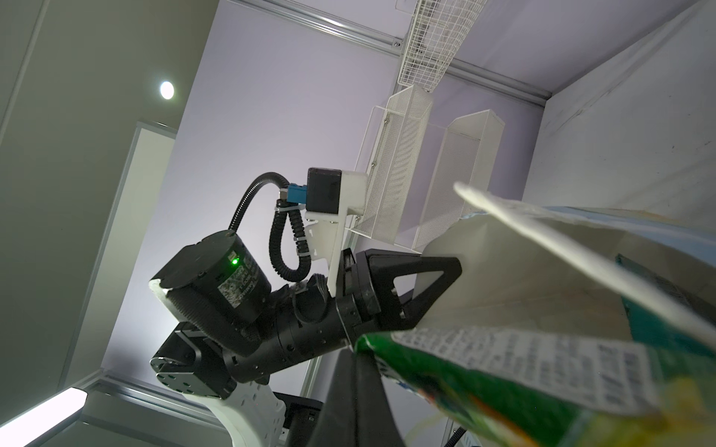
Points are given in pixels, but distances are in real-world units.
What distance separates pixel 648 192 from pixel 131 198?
130.3 cm

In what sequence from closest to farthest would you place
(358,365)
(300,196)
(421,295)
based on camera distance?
1. (358,365)
2. (300,196)
3. (421,295)

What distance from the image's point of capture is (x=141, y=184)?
0.87 m

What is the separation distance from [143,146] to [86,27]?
907 millimetres

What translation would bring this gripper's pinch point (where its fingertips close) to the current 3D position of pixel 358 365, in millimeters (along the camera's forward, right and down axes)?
(-13, 3, -5)

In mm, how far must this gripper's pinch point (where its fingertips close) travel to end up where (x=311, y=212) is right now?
116

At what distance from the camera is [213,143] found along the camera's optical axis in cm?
68.5

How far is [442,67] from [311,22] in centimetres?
41.7

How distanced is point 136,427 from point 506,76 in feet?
5.08

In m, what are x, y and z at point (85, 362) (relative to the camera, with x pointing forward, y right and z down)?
(0.863, -0.924, 0.472)

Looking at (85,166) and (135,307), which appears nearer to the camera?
(135,307)

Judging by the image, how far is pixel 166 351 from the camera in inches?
8.45

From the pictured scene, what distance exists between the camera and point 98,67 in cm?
131.6

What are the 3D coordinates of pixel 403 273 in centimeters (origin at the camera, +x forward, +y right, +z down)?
(20.2, 4.0, 4.4)

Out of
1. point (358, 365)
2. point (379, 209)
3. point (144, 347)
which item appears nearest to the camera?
point (358, 365)

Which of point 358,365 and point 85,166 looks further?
point 85,166

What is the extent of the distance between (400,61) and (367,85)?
108mm

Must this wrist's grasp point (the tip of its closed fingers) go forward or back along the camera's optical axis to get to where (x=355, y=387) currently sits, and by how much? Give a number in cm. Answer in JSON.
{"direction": "back", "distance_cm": 2.1}

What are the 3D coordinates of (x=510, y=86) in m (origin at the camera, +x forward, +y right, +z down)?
(0.690, 0.432, -0.334)

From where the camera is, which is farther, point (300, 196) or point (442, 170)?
point (442, 170)

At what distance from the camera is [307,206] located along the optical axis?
191mm

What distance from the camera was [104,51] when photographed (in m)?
1.31

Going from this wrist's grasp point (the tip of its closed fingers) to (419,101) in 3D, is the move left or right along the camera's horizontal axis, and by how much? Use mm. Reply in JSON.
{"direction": "right", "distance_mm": 144}

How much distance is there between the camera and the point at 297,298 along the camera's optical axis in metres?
0.21

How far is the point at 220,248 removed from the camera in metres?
0.18

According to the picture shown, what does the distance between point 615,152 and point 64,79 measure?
2.09m

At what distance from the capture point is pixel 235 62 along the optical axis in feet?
2.27
